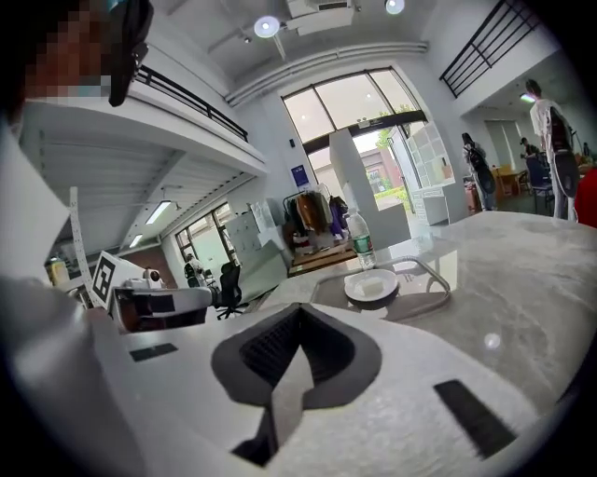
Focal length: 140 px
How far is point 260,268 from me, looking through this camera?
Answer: about 301.5 cm
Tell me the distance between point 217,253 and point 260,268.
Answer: about 229.6 cm
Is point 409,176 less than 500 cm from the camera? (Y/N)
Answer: Y
